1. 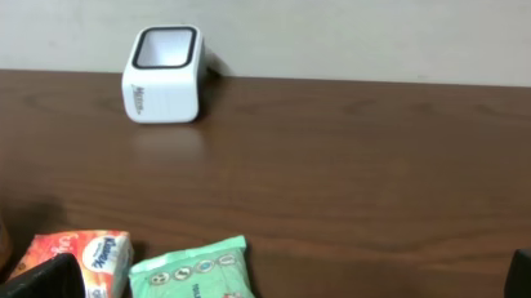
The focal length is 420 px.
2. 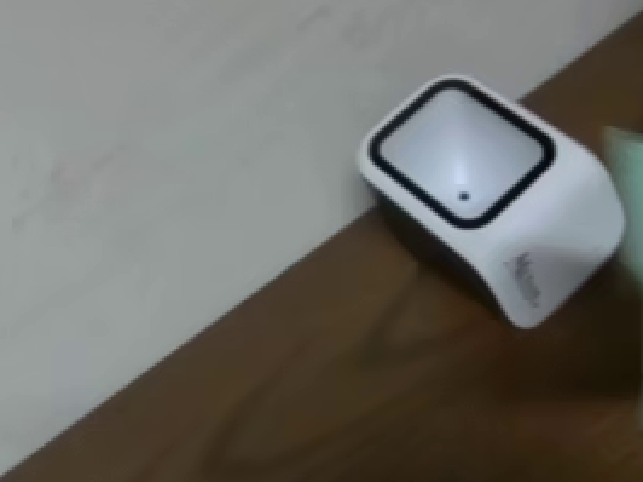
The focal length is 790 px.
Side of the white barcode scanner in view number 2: right.
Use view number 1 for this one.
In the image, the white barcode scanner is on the left.
